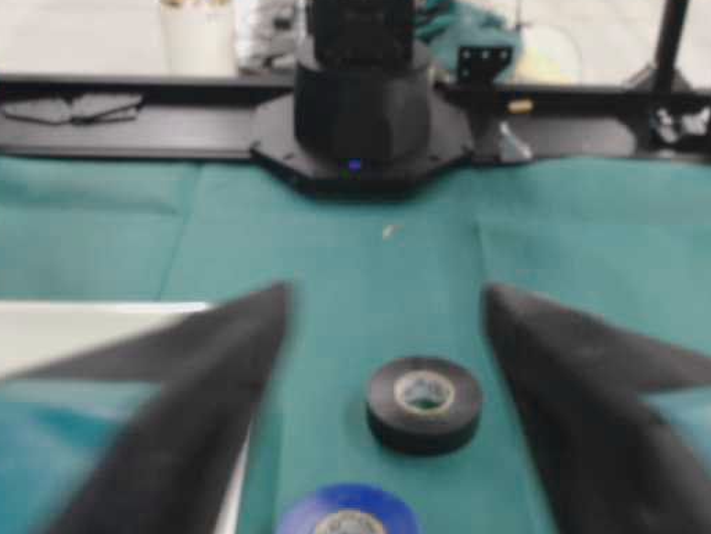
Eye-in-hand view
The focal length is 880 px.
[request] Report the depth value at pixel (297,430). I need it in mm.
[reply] 528 millimetres
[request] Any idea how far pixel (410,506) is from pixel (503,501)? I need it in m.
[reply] 0.051 metres
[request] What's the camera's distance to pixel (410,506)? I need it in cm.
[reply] 48.0 centimetres
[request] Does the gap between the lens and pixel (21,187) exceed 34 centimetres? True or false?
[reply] true
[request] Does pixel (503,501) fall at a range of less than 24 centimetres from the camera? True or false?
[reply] false
